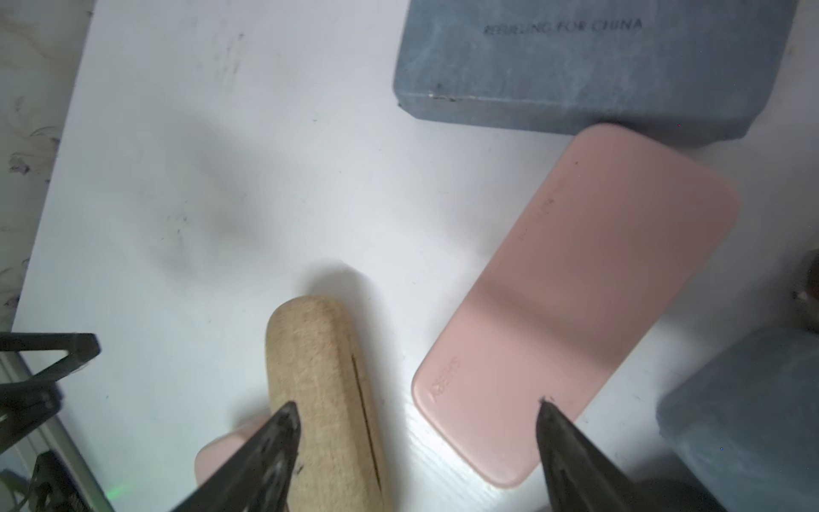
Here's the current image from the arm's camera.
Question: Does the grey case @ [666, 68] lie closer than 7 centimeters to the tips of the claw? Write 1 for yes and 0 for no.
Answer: 0

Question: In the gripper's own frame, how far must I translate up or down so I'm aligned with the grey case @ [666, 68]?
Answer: up 9.9 centimeters

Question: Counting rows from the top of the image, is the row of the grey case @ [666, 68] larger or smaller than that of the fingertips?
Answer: smaller

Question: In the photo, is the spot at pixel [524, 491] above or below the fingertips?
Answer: below

